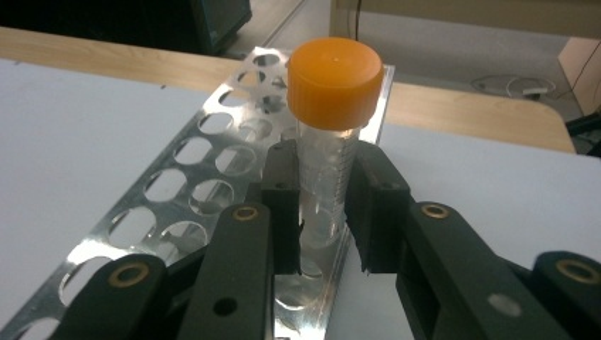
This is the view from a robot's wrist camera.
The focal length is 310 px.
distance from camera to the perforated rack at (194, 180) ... 0.144 m
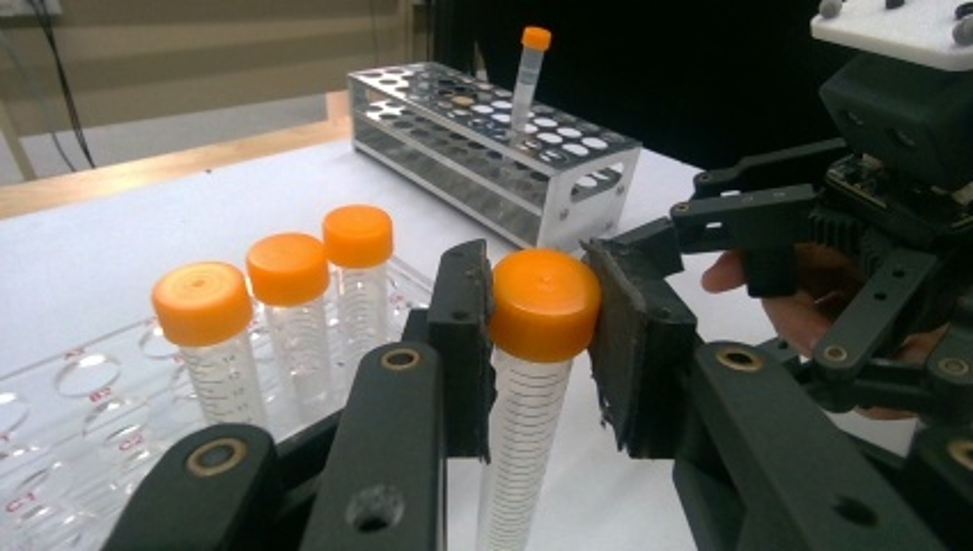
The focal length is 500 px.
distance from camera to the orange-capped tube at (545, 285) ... 0.098 m
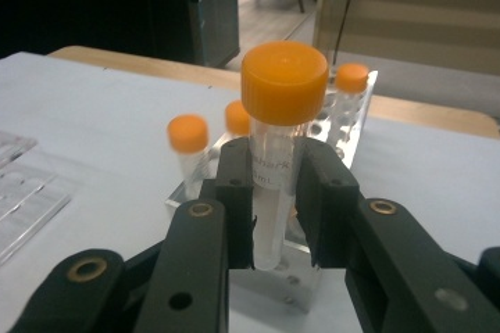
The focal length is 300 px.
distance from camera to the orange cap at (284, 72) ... 0.060 m
